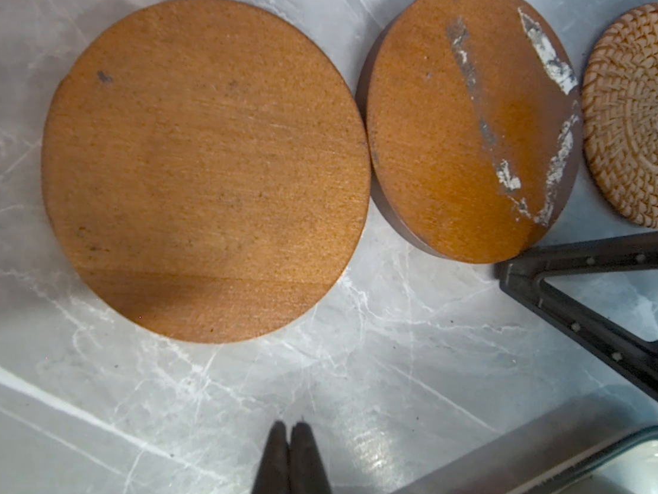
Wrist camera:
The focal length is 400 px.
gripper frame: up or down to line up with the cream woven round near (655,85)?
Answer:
Shift up.
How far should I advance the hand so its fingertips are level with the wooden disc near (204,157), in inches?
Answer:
2.6 in in the pointing direction.
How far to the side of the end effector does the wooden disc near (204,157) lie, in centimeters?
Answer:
2.7 cm to the left.
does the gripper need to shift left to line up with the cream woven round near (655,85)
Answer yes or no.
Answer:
no
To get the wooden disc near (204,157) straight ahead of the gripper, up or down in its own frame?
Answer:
Move the gripper up.
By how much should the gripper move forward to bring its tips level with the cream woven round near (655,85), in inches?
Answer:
5.8 in more.
